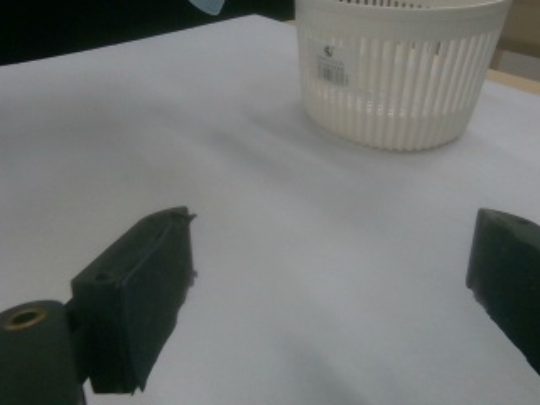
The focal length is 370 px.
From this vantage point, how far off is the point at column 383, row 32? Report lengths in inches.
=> It's 9.0 inches away.
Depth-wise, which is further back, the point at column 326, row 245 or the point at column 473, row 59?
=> the point at column 473, row 59
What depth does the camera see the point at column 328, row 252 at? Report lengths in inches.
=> I'd say 8.1 inches.
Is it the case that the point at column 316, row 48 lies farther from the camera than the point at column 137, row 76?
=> no
